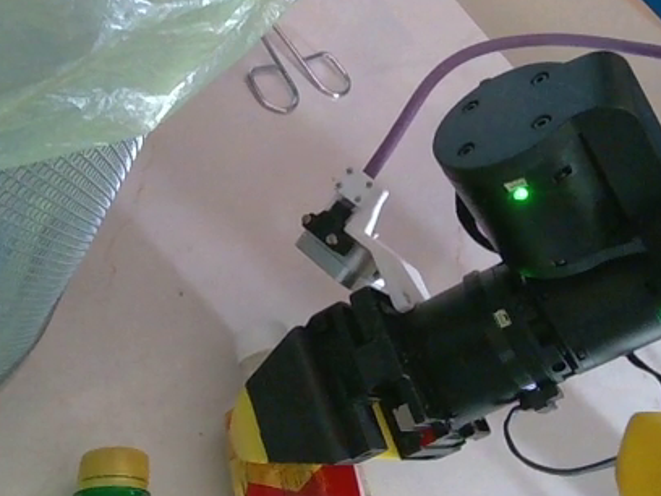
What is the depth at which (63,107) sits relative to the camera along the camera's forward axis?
0.100 metres

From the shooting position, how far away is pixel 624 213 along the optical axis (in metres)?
0.223

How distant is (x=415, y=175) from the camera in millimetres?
546

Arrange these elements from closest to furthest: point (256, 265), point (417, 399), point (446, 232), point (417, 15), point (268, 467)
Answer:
point (417, 399) < point (268, 467) < point (256, 265) < point (446, 232) < point (417, 15)

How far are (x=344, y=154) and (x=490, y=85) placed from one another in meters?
0.272

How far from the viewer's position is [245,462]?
30.1 centimetres

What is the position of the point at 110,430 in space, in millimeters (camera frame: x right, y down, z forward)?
(-110, 91, 317)

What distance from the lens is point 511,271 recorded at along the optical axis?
26.1cm

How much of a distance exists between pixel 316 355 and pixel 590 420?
0.990 feet

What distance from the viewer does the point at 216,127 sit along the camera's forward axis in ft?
1.514

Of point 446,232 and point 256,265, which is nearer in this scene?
point 256,265

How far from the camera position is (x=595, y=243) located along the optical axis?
228mm

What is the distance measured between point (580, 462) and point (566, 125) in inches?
12.99

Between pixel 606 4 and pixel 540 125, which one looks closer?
pixel 540 125

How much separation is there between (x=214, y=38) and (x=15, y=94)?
0.034 m

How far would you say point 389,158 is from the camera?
0.542 metres

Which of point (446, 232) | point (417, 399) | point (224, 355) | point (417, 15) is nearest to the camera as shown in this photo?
point (417, 399)

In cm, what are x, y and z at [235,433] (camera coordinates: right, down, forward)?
(-4.5, 8.8, 30.4)

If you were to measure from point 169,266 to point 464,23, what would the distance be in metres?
0.524

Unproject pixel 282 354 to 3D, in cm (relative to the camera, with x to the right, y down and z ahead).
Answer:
(-2.1, 4.6, 28.1)

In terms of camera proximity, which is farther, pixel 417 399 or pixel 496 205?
pixel 417 399

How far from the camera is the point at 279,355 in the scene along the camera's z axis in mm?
283

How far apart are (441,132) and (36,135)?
0.174 meters
